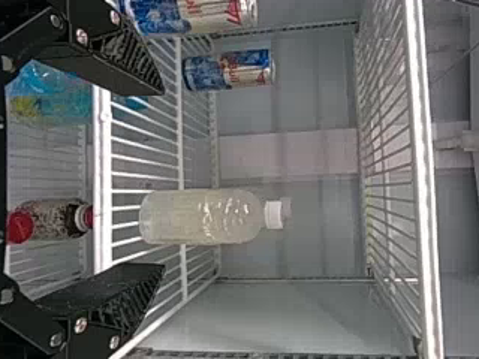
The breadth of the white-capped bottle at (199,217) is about 5cm.
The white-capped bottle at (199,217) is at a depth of 33cm.
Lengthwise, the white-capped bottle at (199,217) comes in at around 16cm.
